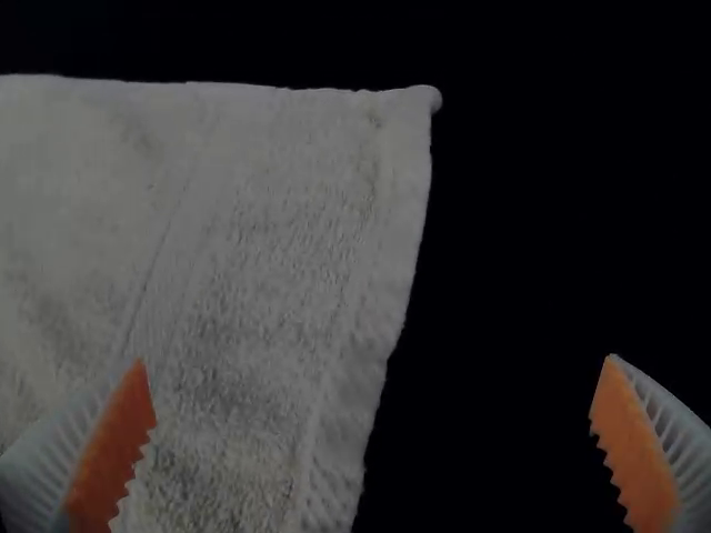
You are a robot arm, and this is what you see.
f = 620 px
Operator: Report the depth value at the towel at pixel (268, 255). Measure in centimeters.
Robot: 18.2 cm
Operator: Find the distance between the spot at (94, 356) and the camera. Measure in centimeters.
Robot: 18.2 cm
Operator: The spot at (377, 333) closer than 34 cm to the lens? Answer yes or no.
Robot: yes
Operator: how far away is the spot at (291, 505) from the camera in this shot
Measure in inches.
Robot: 6.0 in
